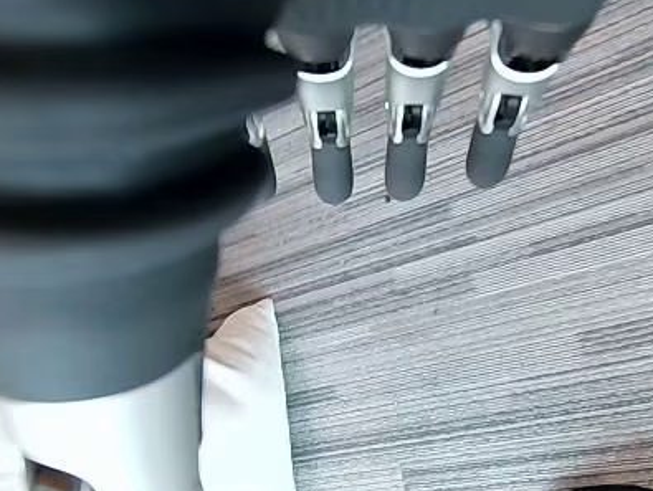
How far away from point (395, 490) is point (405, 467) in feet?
0.109

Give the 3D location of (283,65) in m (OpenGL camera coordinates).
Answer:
(-0.005, 0.021, -0.065)

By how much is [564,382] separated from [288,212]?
1.370 ft

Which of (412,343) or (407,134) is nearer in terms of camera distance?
(407,134)

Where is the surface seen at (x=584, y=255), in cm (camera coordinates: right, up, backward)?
(28.6, -1.3, -59.8)

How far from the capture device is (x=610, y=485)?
0.553 m

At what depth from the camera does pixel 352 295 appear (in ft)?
2.302

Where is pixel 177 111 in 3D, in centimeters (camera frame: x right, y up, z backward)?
(-1.5, 1.3, -5.2)

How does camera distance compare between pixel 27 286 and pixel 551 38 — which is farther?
pixel 551 38

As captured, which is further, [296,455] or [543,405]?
[296,455]

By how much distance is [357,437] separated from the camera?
2.198 ft

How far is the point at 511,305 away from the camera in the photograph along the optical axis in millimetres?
620

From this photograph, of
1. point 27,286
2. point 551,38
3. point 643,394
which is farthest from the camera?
point 643,394

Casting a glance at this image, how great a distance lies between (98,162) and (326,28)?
4.6cm

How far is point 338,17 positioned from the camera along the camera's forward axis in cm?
8.0

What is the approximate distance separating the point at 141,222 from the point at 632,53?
2.260ft

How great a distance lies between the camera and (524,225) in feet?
2.059

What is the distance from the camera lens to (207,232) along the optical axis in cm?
6.0

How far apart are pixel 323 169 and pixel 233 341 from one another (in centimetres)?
53.2

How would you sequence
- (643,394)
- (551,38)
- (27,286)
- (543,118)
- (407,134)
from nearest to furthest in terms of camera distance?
(27,286) → (551,38) → (407,134) → (643,394) → (543,118)

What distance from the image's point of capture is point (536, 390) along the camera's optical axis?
1.954 feet

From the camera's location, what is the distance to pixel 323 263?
727mm

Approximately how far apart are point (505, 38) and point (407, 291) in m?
0.552
